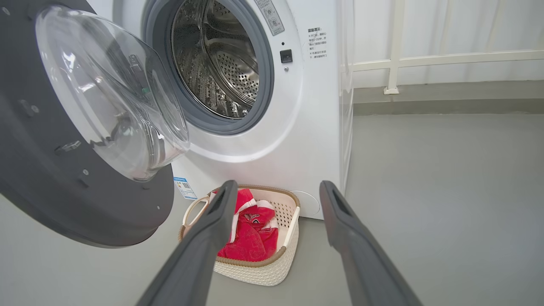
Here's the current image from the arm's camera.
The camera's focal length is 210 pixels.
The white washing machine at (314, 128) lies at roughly 448 millimetres from the camera.
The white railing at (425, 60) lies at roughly 1037 millimetres from the camera.
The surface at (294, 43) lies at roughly 383 millimetres from the camera.
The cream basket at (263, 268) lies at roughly 413 millimetres from the camera.
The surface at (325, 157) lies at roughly 481 millimetres from the camera.
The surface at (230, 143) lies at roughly 588 millimetres from the camera.
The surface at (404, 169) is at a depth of 747 millimetres.
